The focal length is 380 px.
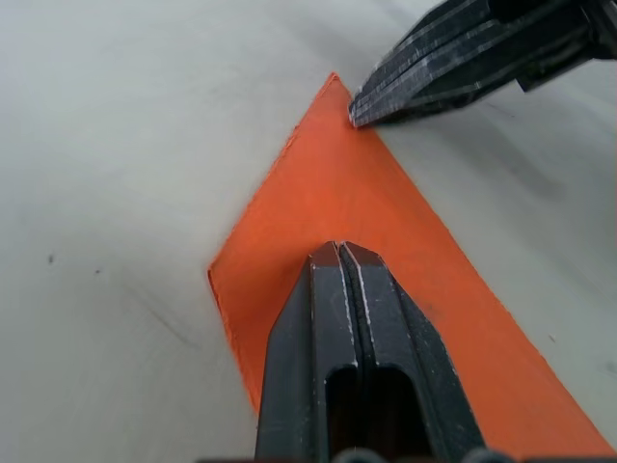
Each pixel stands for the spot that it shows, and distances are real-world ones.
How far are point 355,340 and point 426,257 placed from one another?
0.060 meters

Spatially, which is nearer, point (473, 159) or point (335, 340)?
point (335, 340)

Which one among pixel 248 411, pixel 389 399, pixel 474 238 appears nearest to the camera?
pixel 389 399

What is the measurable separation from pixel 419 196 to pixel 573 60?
61 mm

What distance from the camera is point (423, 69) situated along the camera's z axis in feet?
0.374

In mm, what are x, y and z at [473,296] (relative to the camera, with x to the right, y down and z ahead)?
(49, 19, 112)

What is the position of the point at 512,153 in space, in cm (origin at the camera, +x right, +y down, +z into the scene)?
(8.1, -3.1, 15.0)

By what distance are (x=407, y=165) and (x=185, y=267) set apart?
0.083 meters

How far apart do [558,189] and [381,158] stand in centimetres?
7.5

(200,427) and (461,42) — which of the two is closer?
(200,427)

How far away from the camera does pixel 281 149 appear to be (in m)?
0.124

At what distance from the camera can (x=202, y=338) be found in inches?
3.41

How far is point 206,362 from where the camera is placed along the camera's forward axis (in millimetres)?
85

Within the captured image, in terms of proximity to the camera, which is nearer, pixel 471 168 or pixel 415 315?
pixel 415 315

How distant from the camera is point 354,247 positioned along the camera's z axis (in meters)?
0.085

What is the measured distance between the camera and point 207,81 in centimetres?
13.1

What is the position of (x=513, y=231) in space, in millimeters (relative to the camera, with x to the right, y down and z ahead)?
(71, 0, 132)

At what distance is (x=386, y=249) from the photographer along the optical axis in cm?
11.1

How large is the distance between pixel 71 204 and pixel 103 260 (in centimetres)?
1.9

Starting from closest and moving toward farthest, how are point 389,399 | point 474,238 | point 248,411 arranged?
point 389,399 → point 248,411 → point 474,238

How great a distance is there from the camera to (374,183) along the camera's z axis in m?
0.124

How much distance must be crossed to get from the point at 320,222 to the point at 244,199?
0.083 ft

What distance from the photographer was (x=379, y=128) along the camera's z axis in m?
0.139
